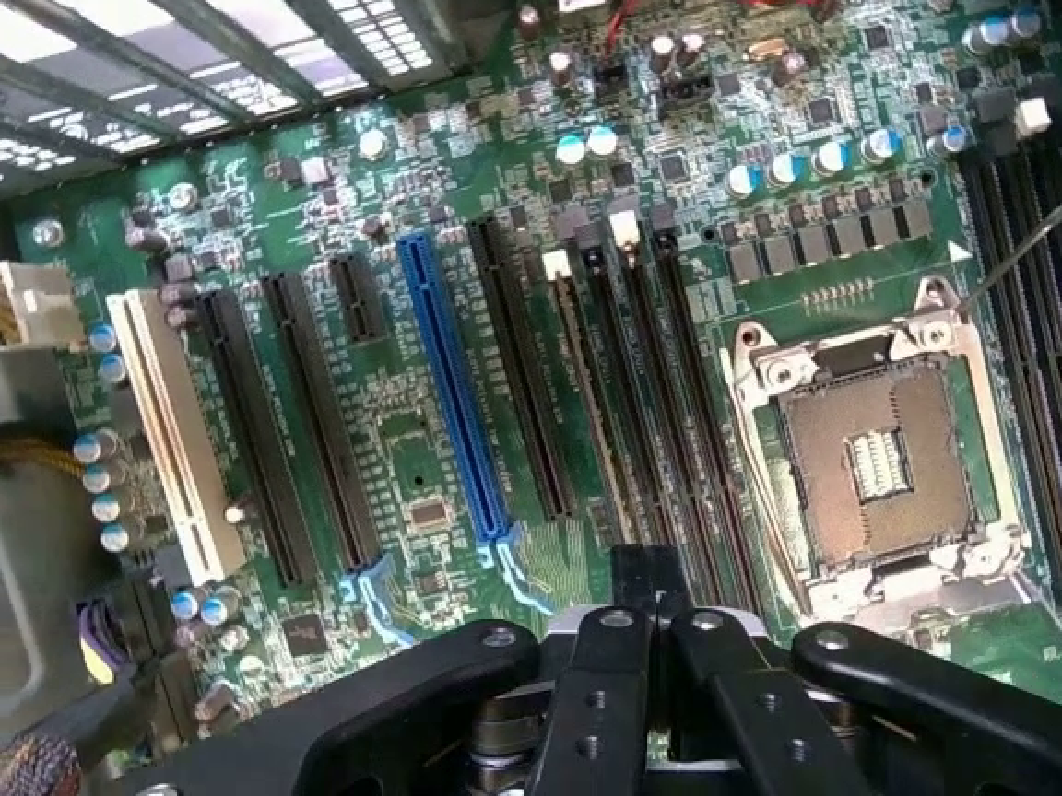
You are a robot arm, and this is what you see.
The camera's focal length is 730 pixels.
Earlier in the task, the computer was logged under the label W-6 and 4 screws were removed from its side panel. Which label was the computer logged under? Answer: The computer was logged under the label W-6.
Width of the CPU socket seen at column 876, row 456 please. Use cm. Format: JSON Answer: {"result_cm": 7.7}
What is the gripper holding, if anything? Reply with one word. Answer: Nothing
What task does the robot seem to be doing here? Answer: It seems to be assembling or taking apart a desktop computer.
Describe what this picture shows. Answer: A black gripper is positioned over a green computer motherboard with several expansion slots, memory slots and an empty processor socket inside a metal case.
